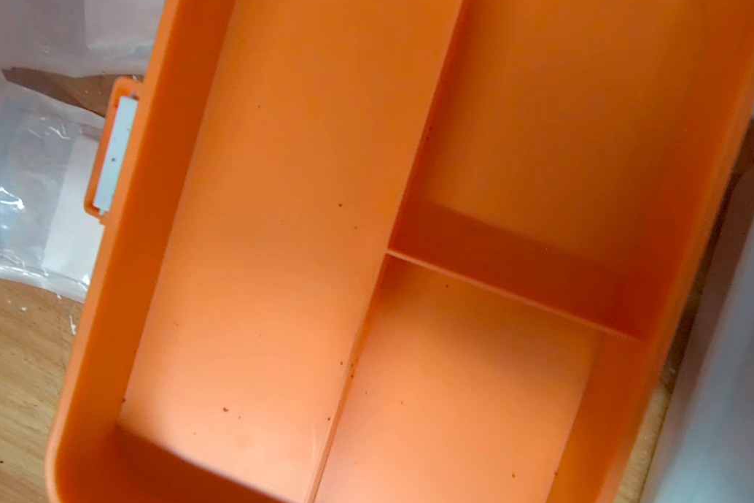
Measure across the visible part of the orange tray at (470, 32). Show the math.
Physical span ≈ 16.2 cm
Opposite edges: (128, 147), (676, 322)
Span in pixels = sqrt((676 - 128)^2 + (322 - 147)^2) = 575 px
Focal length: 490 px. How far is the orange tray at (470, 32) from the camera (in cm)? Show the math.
Distance = focal length * physical span / span in pixels = 490 * 16.2 / 575 = 13.8 cm
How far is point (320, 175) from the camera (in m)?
0.160
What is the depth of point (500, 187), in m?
0.154
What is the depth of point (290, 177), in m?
0.161
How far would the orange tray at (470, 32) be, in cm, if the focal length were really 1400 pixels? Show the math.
Distance = focal length * physical span / span in pixels = 1400 * 16.2 / 575 = 39.4 cm
